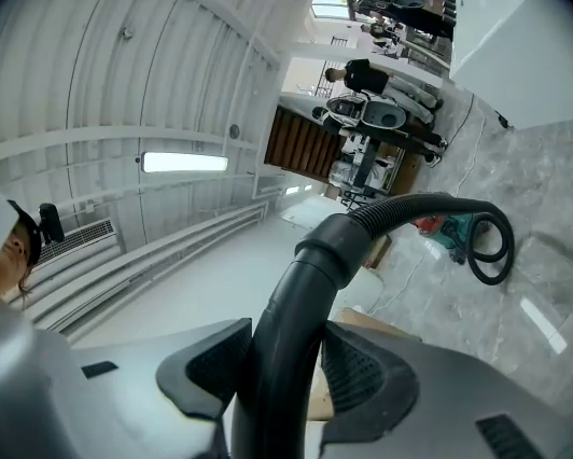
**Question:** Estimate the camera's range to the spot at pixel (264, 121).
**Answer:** It's roughly 2.705m from the lens.

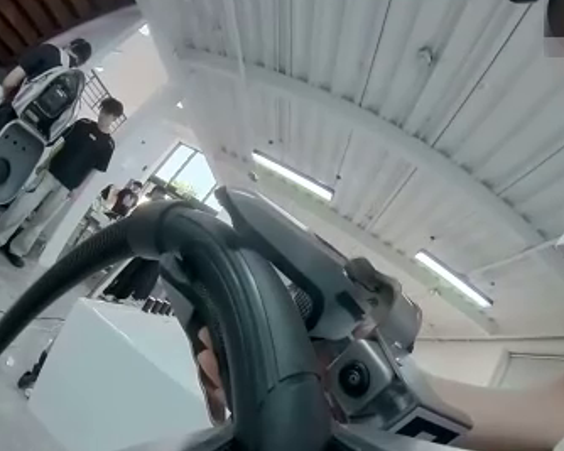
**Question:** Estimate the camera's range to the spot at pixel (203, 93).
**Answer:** It's roughly 3.351m from the lens.

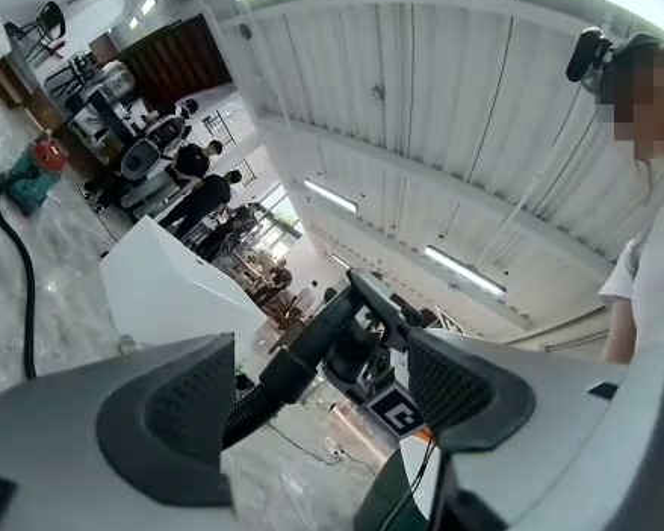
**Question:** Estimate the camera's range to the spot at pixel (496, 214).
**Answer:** It's roughly 1.941m from the lens.

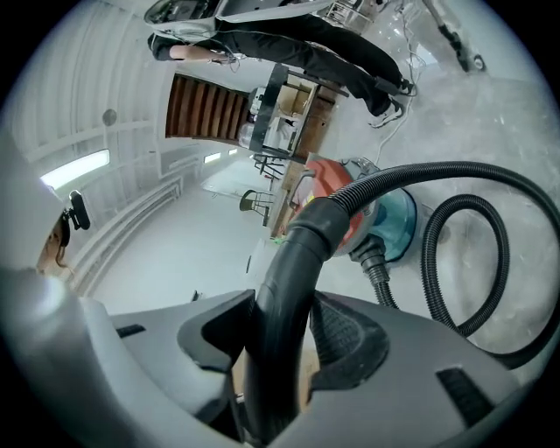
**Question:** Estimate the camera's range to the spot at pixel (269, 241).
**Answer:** It's roughly 1.602m from the lens.

